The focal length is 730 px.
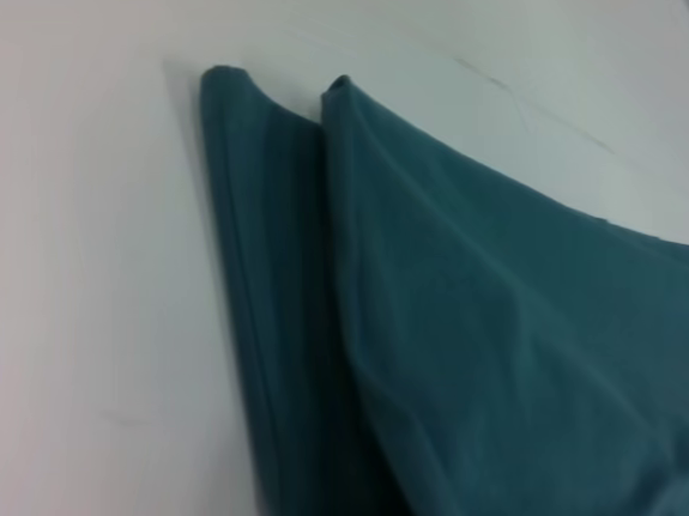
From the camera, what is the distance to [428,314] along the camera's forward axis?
237 millimetres

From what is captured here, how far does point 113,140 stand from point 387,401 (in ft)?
0.370

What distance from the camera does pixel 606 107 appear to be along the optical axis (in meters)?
0.553

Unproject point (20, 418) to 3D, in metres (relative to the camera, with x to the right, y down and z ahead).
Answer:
(-0.074, 0.037, 0.168)

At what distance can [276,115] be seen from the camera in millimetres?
269

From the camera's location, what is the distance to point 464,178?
331 millimetres

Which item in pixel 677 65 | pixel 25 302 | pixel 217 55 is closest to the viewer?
pixel 25 302

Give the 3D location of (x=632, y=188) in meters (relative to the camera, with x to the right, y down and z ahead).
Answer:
(0.197, -0.048, 0.503)

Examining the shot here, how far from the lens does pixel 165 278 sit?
0.210 metres

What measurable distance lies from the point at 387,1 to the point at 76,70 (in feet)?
0.687

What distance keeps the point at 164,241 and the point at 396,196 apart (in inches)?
3.29

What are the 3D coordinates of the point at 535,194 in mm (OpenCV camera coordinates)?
(97, -32, 372)

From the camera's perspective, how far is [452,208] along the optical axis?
1.016ft

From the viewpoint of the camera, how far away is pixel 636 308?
397 millimetres

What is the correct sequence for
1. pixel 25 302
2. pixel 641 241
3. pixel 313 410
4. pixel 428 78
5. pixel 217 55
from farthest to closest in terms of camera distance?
pixel 641 241 > pixel 428 78 > pixel 217 55 > pixel 313 410 > pixel 25 302

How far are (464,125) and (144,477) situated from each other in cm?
25.8

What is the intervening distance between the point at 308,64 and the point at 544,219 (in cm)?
14.6

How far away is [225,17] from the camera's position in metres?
0.286

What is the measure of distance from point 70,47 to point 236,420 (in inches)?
4.90

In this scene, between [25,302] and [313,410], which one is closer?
[25,302]

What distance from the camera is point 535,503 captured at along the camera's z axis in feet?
0.735

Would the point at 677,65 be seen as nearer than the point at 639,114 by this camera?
No

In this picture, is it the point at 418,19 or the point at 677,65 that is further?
the point at 677,65
